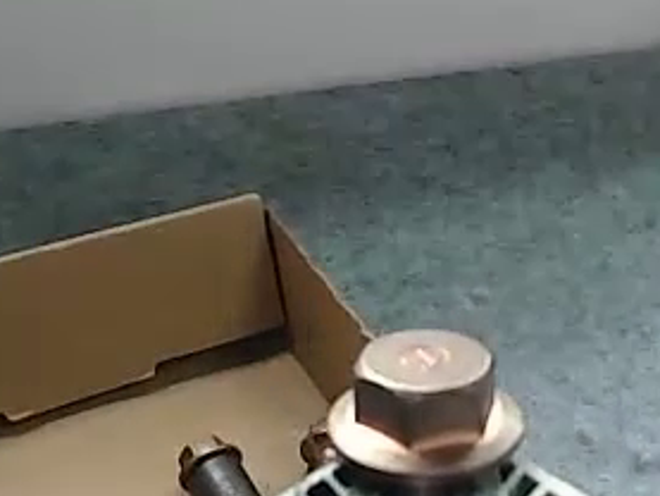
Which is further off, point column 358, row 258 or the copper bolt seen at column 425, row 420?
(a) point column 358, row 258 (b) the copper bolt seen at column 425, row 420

a

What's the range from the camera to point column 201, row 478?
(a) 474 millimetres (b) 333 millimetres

b

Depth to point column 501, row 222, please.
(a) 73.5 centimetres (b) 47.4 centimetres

b

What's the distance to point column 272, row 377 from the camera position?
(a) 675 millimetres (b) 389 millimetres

b

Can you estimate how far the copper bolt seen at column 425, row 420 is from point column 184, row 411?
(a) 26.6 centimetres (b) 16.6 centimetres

a

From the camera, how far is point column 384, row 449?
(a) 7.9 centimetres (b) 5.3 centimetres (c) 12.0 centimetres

c

